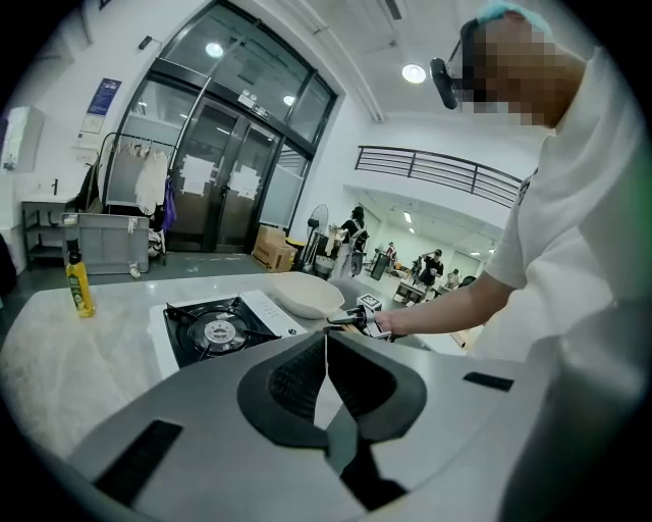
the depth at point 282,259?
2.69 m
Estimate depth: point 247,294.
0.45 m
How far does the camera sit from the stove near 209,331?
0.26 m
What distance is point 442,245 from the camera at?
4.88 m
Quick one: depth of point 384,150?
3.50 m
